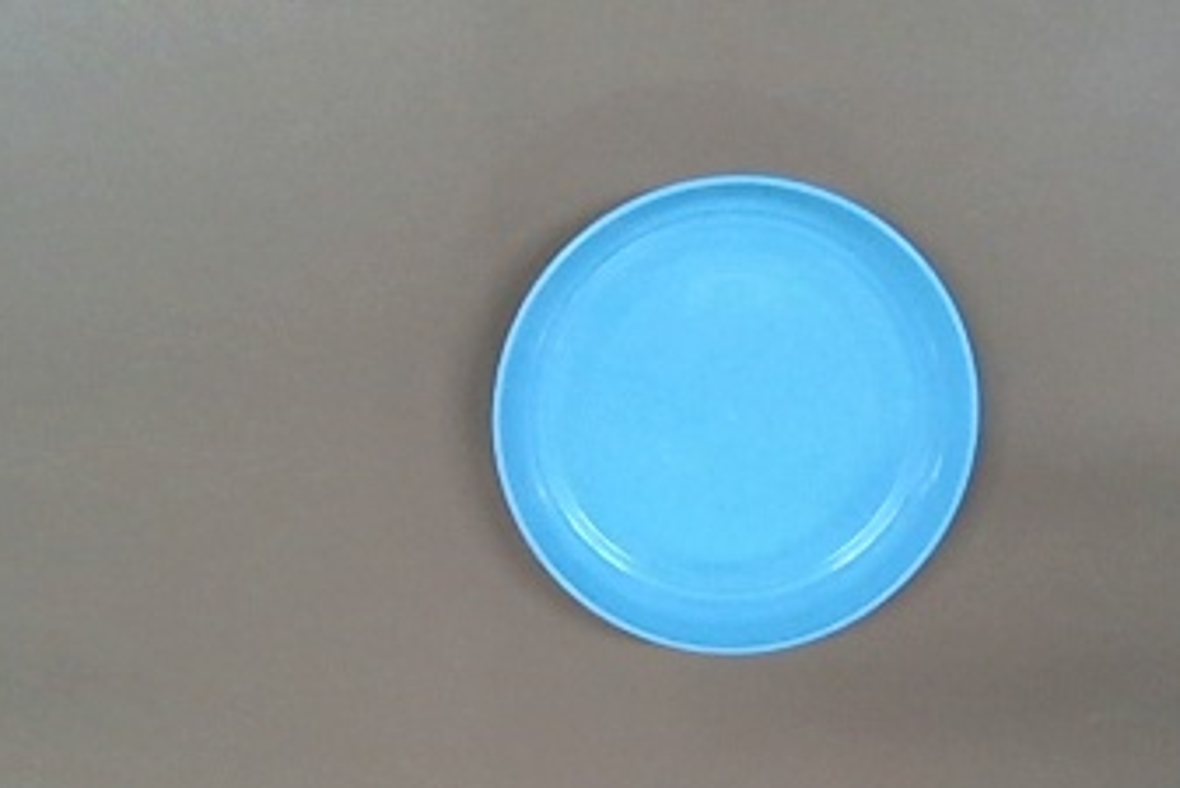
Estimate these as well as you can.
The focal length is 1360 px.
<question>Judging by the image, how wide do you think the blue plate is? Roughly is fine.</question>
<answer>About 8 inches.</answer>
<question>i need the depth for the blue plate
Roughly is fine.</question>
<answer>About 22 inches.</answer>
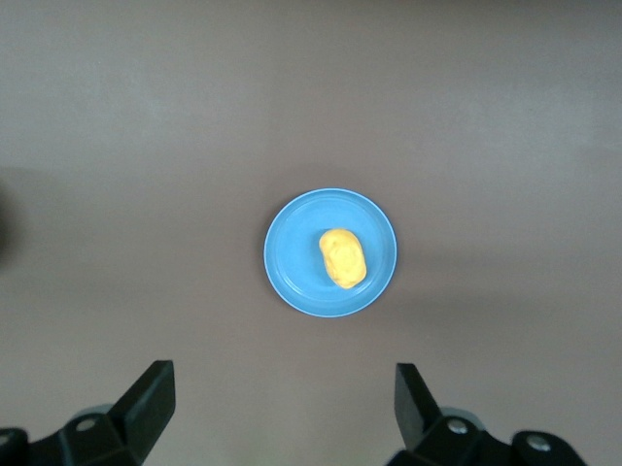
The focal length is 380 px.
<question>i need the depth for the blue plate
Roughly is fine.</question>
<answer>About 23 inches.</answer>
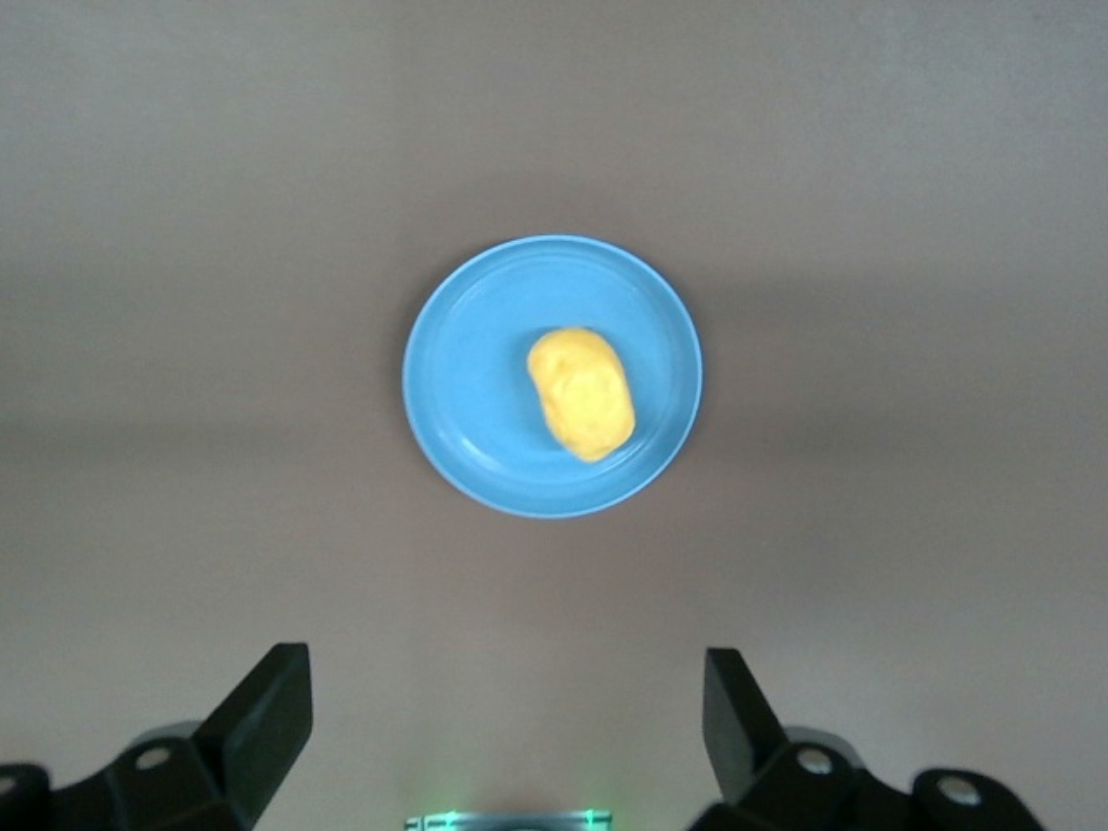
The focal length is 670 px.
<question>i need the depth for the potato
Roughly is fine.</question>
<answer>About 17 inches.</answer>
